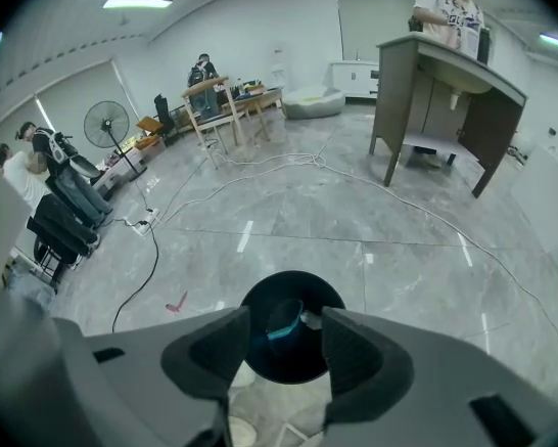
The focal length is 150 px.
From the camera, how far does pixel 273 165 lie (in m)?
1.14

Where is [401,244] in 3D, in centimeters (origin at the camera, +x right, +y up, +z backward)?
(51.2, -8.4, -53.5)

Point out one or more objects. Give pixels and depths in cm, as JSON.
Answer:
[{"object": "bin", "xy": [291, 276], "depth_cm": 32.5}]

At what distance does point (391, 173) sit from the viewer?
0.70 m

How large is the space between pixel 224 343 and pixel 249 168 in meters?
1.24

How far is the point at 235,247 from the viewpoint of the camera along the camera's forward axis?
700 millimetres

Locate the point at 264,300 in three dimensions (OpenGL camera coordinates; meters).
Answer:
(-0.038, -0.193, -0.359)

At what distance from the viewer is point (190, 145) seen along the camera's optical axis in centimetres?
223.9

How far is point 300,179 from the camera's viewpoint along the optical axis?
37.22 inches

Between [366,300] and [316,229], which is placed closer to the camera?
[366,300]

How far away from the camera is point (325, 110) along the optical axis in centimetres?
175.2

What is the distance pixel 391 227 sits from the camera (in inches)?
23.51

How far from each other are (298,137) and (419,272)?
1.48m

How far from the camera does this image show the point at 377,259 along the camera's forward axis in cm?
52.4

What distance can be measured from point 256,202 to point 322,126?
1.36 meters

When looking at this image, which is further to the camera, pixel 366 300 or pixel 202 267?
pixel 202 267

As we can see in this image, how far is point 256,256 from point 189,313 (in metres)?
0.37

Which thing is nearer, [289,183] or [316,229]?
[316,229]
